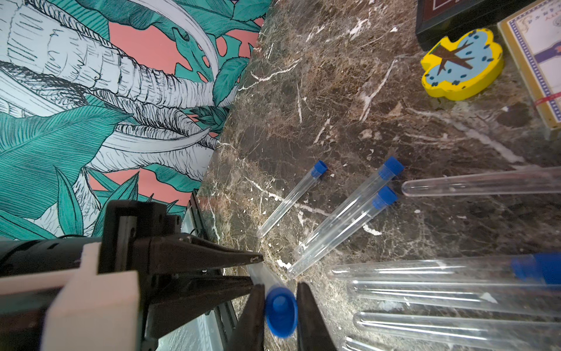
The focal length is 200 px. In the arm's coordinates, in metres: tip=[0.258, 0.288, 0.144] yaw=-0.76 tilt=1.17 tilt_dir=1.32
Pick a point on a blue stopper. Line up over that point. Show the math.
Blue stopper: at (386, 196)
Going straight down, the gripper lands at: (279, 292)
Offset right in the picture ≈ 0.020 m
Offset up in the picture ≈ 0.074 m
Picture right, in the arm's axes = (cos(yaw), sin(yaw)) = (cos(-0.76), sin(-0.76)) = (0.725, -0.689)
Picture up, in the arm's axes = (-sin(yaw), cos(yaw)) = (0.689, 0.725)
Move = offset right * picture right + offset up * picture up = 0.020 * (0.725, -0.689) + 0.074 * (0.689, 0.725) = (0.065, 0.040) m
Goal = tip + move = (0.258, 0.288) + (0.065, 0.040) = (0.323, 0.328) m
Length of the move = sqrt(0.065^2 + 0.040^2) = 0.076 m
Lined up before moving (within 0.02 m)? 0.076 >= 0.02, so no
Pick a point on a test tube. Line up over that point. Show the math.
Test tube: at (314, 173)
Going straight down, the gripper lands at: (279, 292)
Offset right in the picture ≈ -0.060 m, ignoring height (the point only appears right of the landing spot because of the viewpoint)
Offset up in the picture ≈ 0.128 m
Picture right, in the arm's axes = (cos(yaw), sin(yaw)) = (cos(-0.76), sin(-0.76)) = (0.725, -0.689)
Picture up, in the arm's axes = (-sin(yaw), cos(yaw)) = (0.689, 0.725)
Move = offset right * picture right + offset up * picture up = -0.060 * (0.725, -0.689) + 0.128 * (0.689, 0.725) = (0.045, 0.134) m
Goal = tip + move = (0.258, 0.288) + (0.045, 0.134) = (0.303, 0.422) m
Length of the move = sqrt(0.045^2 + 0.134^2) = 0.141 m
Lined up before moving (within 0.02 m)? 0.141 >= 0.02, so no
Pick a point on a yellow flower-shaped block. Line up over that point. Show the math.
Yellow flower-shaped block: at (462, 66)
Going straight down, the gripper lands at: (279, 292)
Offset right in the picture ≈ 0.103 m
Offset up in the picture ≈ 0.153 m
Picture right, in the arm's axes = (cos(yaw), sin(yaw)) = (cos(-0.76), sin(-0.76)) = (0.725, -0.689)
Picture up, in the arm's axes = (-sin(yaw), cos(yaw)) = (0.689, 0.725)
Move = offset right * picture right + offset up * picture up = 0.103 * (0.725, -0.689) + 0.153 * (0.689, 0.725) = (0.180, 0.040) m
Goal = tip + move = (0.258, 0.288) + (0.180, 0.040) = (0.438, 0.328) m
Length of the move = sqrt(0.180^2 + 0.040^2) = 0.184 m
Lined up before moving (within 0.02 m)? 0.184 >= 0.02, so no
